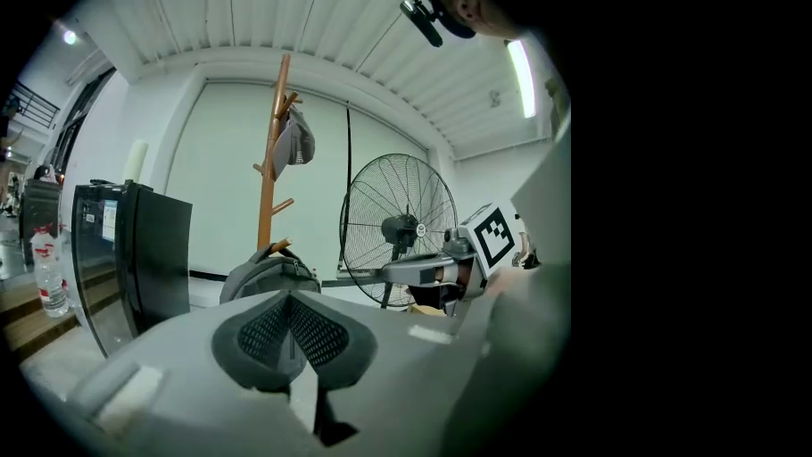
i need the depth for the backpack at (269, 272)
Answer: approx. 296 millimeters
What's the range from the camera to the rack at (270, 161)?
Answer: approx. 327 millimeters
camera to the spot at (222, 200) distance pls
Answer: approx. 1066 millimeters
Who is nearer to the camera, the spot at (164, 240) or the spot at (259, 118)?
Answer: the spot at (164, 240)
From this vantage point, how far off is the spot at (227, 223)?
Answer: approx. 1076 millimeters
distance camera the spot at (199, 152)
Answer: approx. 1022 millimeters
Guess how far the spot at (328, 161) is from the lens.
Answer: approx. 1202 millimeters
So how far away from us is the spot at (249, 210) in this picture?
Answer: approx. 1098 millimeters
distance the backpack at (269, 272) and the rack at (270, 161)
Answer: approx. 274 millimeters
